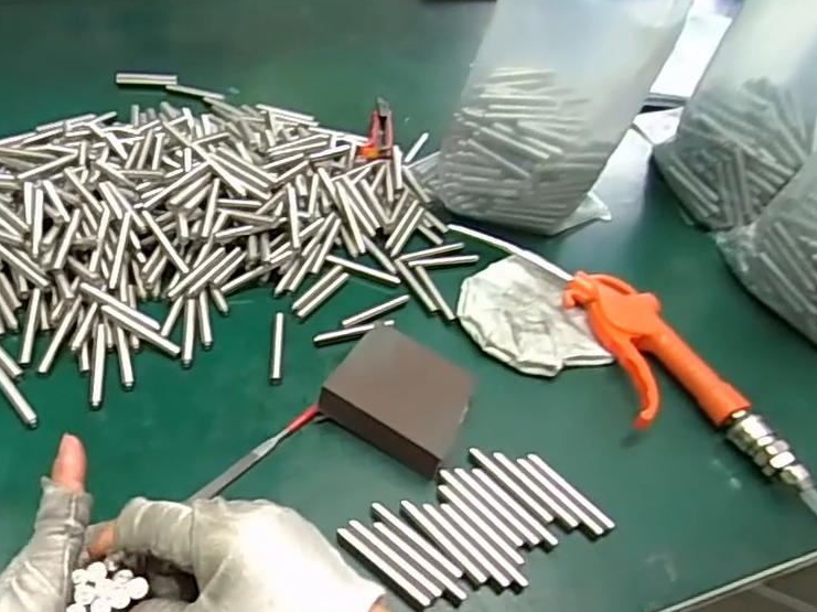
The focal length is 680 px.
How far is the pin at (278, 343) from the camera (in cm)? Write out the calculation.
Endpoints: (278, 311), (275, 383)
Actual size ≈ 4.8 cm
Size in pixels = √((278 - 275)² + (383 - 311)²) = 72 px
Distance from the camera = focal length × actual size / size in pixels = 680 × 4.8 / 72 = 45.3 cm
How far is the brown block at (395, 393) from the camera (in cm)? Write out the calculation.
Endpoints: (332, 371), (454, 445)
Actual size ≈ 8.6 cm
Size in pixels = √((454 - 332)² + (445 - 371)²) = 143 px
Distance from the camera = focal length × actual size / size in pixels = 680 × 8.6 / 143 = 40.9 cm
